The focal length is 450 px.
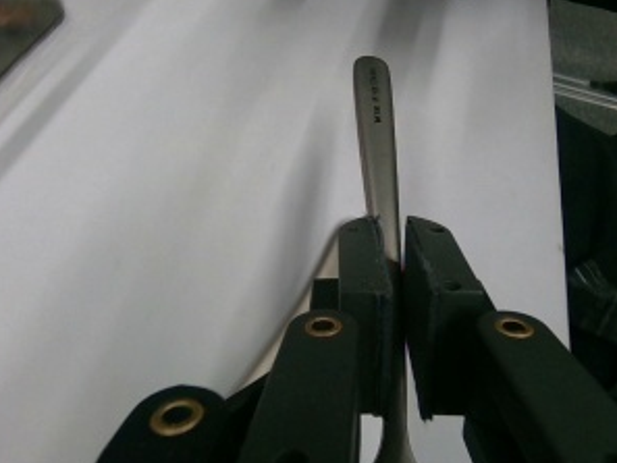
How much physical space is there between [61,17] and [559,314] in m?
0.274

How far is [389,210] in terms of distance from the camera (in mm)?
124

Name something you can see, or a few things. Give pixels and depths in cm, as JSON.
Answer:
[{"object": "metal spoon", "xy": [377, 133], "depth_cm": 13.5}]

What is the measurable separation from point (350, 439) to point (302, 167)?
0.516 ft

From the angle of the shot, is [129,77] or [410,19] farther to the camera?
[410,19]

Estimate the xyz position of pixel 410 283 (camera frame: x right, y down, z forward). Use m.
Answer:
(0.022, 0.011, 0.094)

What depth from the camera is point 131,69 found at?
22.6 centimetres

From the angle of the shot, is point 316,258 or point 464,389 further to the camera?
point 316,258

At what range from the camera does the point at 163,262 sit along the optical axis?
174 millimetres

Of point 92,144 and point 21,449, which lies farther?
point 92,144

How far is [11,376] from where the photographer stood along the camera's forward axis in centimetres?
15.2

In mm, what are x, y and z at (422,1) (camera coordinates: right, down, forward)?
(70, -141, 268)

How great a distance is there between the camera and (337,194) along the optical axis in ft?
0.632

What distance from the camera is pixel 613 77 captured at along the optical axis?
1.201 metres

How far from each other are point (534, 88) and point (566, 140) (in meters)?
0.098

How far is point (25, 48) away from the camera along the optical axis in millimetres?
224

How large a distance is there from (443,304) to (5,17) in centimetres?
23.1

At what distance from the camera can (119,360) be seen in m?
0.155
